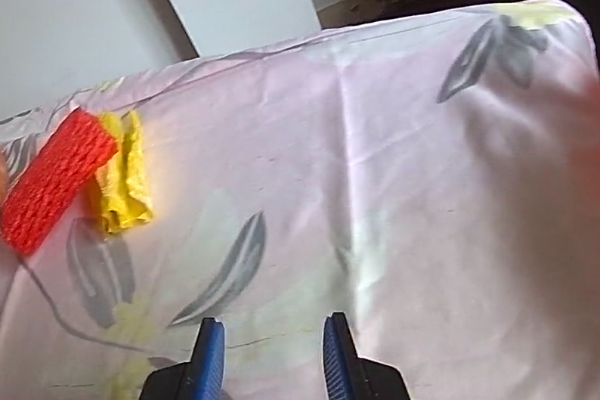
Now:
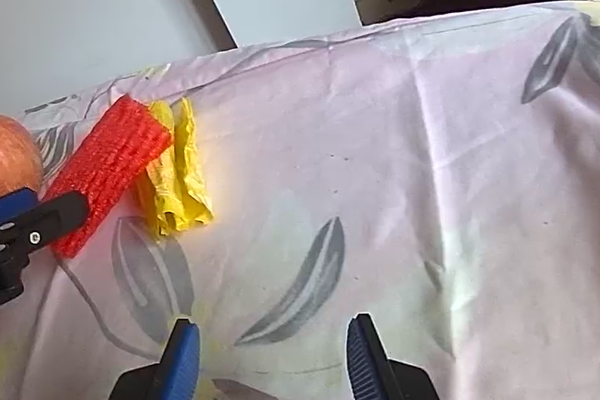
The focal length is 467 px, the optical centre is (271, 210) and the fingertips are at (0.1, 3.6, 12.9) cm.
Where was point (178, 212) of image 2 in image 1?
[121, 211]
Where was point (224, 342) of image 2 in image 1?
[158, 325]
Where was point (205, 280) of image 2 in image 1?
[145, 271]
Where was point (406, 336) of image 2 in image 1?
[316, 315]
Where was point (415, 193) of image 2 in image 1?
[332, 188]
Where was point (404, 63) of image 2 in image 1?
[331, 70]
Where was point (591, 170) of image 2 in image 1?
[498, 160]
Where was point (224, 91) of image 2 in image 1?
[168, 102]
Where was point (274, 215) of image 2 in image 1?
[206, 212]
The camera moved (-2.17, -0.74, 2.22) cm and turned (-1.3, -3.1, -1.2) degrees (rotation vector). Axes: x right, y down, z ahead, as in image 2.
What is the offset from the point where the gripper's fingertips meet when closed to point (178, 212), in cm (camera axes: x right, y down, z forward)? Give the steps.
In image 1: (121, 211)
Lens distortion: too large to triangulate
Estimated depth ≈ 21.6 cm
Right of the camera = (x - centre x) * depth / focal length = (178 - 271) * 21.6 / 467 = -4.3 cm
Down from the camera = (y - centre y) * depth / focal length = (212 - 210) * 21.6 / 467 = 0.1 cm
From the fingertips = (right, down, depth) - fingertips = (-4.3, 0.1, 21.6) - (0.1, 3.6, 12.9) = (-4.4, -3.5, 8.7) cm
Between the fingers? no
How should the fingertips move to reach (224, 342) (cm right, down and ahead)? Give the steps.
In image 1: (158, 325)
Lens distortion: too large to triangulate
Estimated depth ≈ 18.3 cm
Right of the camera = (x - centre x) * depth / focal length = (224 - 271) * 18.3 / 467 = -1.8 cm
Down from the camera = (y - centre y) * depth / focal length = (342 - 210) * 18.3 / 467 = 5.2 cm
From the fingertips = (right, down, depth) - fingertips = (-1.8, 5.2, 18.3) - (0.1, 3.6, 12.9) = (-1.9, 1.6, 5.4) cm
Between the fingers? no
